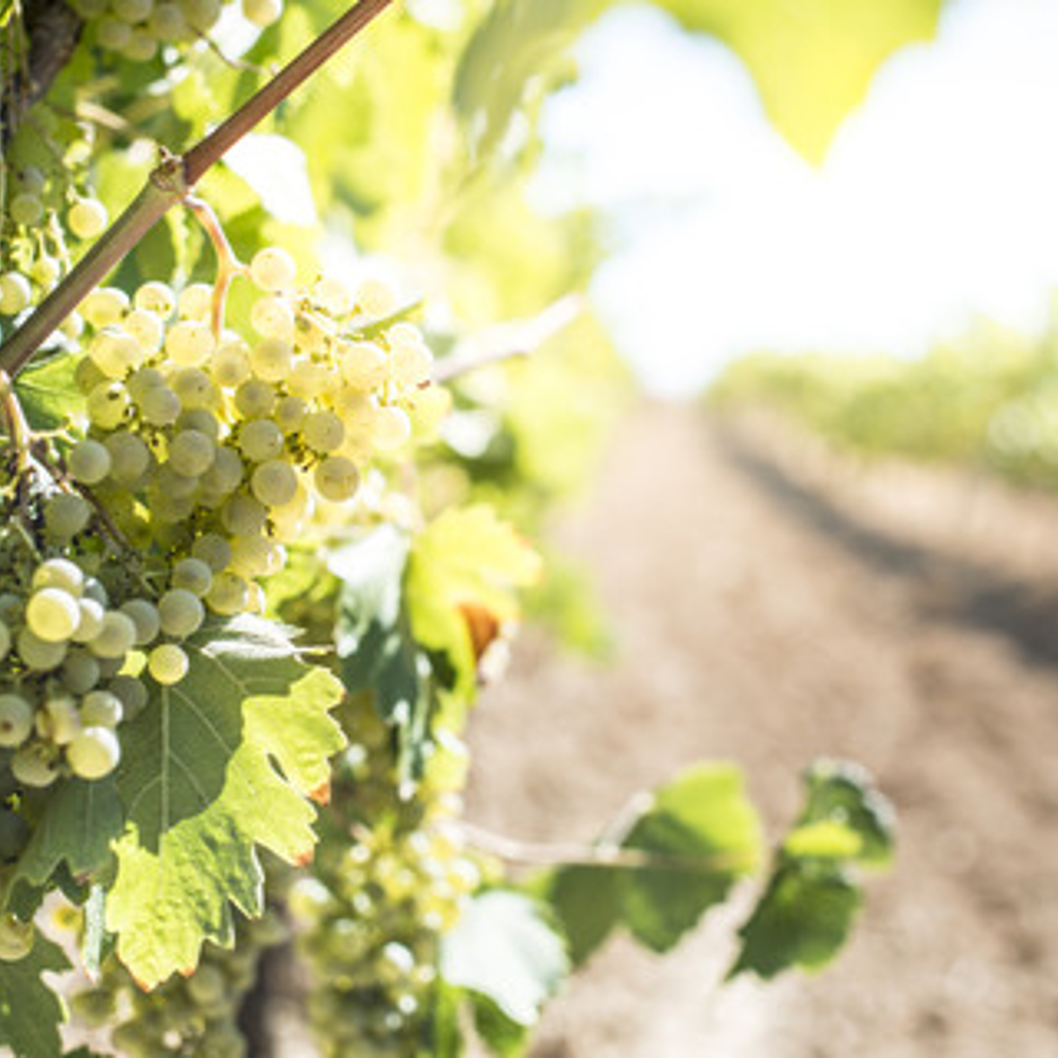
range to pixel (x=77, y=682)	47.3cm
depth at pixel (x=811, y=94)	35.6cm
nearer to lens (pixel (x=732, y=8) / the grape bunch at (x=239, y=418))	pixel (x=732, y=8)
